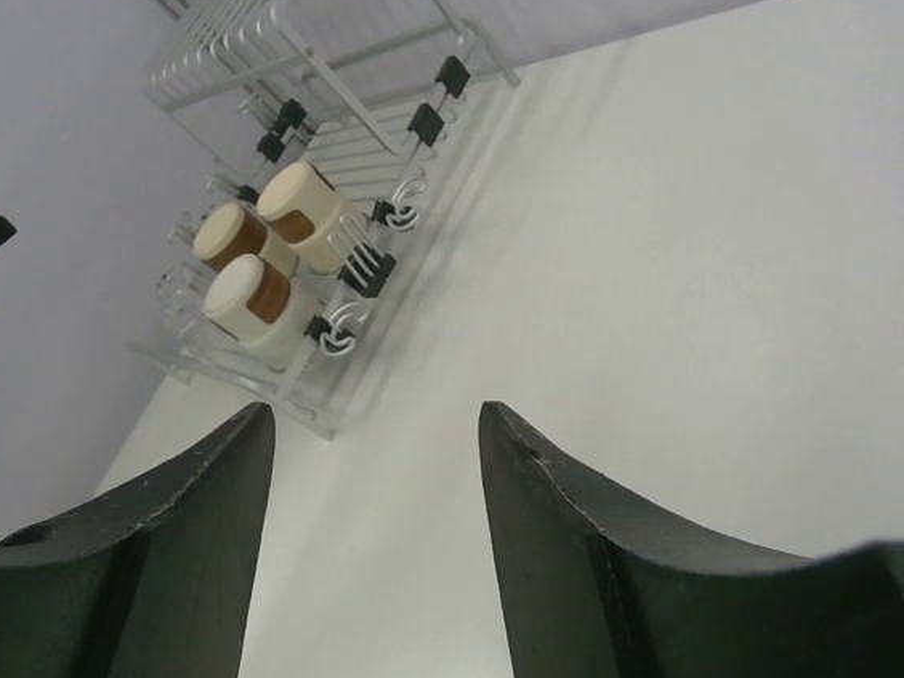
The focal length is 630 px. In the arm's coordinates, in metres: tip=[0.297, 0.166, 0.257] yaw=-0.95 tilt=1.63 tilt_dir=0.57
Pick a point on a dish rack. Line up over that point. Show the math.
Dish rack: pixel (388, 146)
Where the gripper would land: (696, 667)
Error right in the picture ≈ -0.093 m
Error up in the picture ≈ 0.417 m
Picture right, in the arm's axes = (cos(yaw), sin(yaw)) = (cos(-0.95), sin(-0.95)) = (0.582, -0.813)
Picture up, in the arm's axes = (-sin(yaw), cos(yaw)) = (0.813, 0.582)
Move = error right · picture right + error up · picture up = -0.093 · (0.582, -0.813) + 0.417 · (0.813, 0.582) = (0.285, 0.318) m
Target = tip + move = (0.297, 0.166) + (0.285, 0.318) = (0.582, 0.484) m
Distance to move = √(0.285² + 0.318²) = 0.427 m
Lined up to begin with (within 0.02 m)? 0.427 ≥ 0.02, so no
